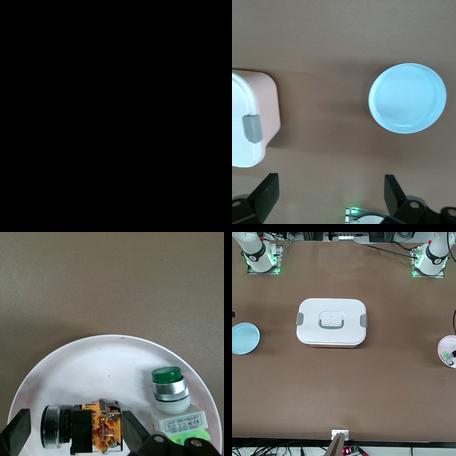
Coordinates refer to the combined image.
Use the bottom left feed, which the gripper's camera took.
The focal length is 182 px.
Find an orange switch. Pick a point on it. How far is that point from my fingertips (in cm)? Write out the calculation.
Where the fingertips would meet: pixel (77, 414), depth ≈ 16.4 cm
Orange switch: pixel (87, 428), depth ≈ 13.8 cm
Ahead = object depth - fingertip depth = 13.8 - 16.4 = -2.6 cm
Right of the fingertips ≈ 1.0 cm
Down from the fingertips ≈ 0.1 cm
Distance = √(ahead² + right² + down²) = √((-2.6)² + 1.0² + 0.1²) = 2.8 cm
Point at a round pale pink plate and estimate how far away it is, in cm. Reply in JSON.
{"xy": [91, 367], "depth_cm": 17.1}
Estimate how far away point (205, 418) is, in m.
0.141
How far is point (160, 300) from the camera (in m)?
0.167
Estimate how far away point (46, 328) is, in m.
0.173
